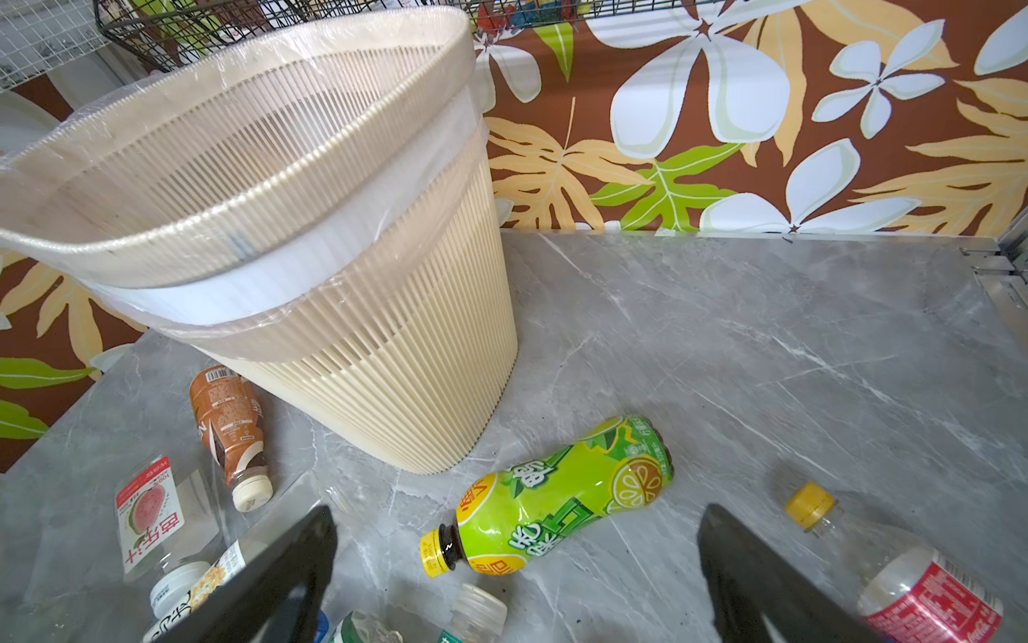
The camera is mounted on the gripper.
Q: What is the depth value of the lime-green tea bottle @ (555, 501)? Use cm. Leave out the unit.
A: 27.2
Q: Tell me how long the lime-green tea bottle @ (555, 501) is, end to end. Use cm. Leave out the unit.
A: 20.6
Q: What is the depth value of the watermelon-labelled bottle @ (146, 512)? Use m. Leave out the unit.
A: 0.345
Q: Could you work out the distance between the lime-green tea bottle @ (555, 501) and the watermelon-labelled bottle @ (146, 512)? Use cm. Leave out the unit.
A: 39.4
